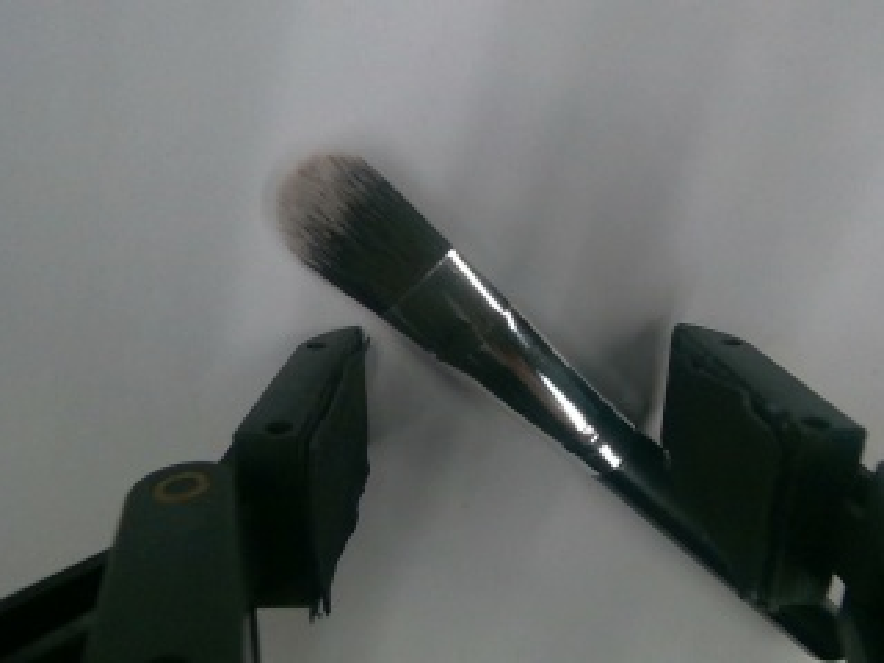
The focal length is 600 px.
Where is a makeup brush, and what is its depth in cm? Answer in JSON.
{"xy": [354, 230], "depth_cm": 9.1}
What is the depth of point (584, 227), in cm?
9.8
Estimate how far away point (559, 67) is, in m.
0.089
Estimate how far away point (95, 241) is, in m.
0.092
